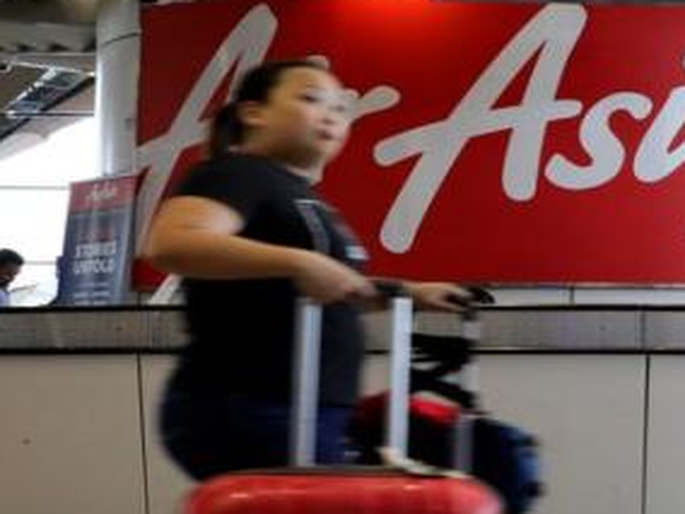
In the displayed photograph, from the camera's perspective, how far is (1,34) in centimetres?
1127

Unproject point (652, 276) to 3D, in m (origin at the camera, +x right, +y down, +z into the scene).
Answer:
(1.76, 0.11, 8.48)

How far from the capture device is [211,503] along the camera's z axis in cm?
224

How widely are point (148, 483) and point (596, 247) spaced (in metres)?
3.41

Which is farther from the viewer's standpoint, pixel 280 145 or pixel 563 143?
pixel 563 143

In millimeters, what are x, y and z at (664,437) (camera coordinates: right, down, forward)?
(1226, 694, 5704)

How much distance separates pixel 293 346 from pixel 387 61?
6.49 meters

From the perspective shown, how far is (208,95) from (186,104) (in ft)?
0.56

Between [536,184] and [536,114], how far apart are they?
15.9 inches

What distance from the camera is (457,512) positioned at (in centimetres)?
217

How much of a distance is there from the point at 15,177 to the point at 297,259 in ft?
54.2

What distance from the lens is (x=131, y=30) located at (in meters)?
9.69

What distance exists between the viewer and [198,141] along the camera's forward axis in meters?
9.07

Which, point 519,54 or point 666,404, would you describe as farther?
point 519,54

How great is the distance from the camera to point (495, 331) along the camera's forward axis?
5.78 meters

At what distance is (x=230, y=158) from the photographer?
2.52 m

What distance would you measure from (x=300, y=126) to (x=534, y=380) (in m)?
3.33

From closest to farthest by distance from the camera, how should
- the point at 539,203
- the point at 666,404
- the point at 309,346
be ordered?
1. the point at 309,346
2. the point at 666,404
3. the point at 539,203

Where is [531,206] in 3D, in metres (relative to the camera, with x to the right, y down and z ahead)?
(1.07, -0.29, 8.51)

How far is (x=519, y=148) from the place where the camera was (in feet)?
28.0

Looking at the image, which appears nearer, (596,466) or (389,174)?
(596,466)

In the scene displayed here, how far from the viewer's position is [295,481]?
2231 mm

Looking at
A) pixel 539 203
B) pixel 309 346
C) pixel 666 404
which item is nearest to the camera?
pixel 309 346
